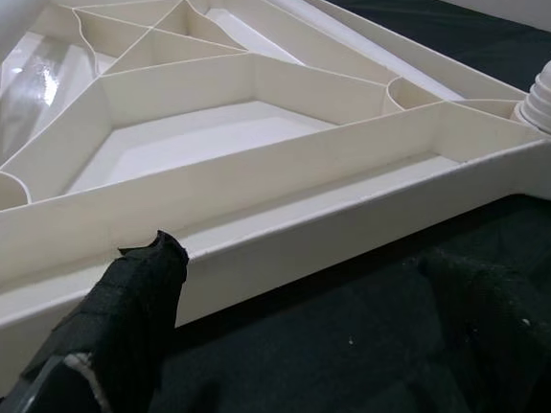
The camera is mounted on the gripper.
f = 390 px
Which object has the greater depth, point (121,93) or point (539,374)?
point (121,93)
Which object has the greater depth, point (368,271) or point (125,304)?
point (368,271)
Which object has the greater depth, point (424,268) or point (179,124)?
point (179,124)
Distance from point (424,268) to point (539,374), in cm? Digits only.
4.5
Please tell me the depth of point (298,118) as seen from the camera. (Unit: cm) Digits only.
25.8
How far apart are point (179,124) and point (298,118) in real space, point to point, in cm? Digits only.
7.7
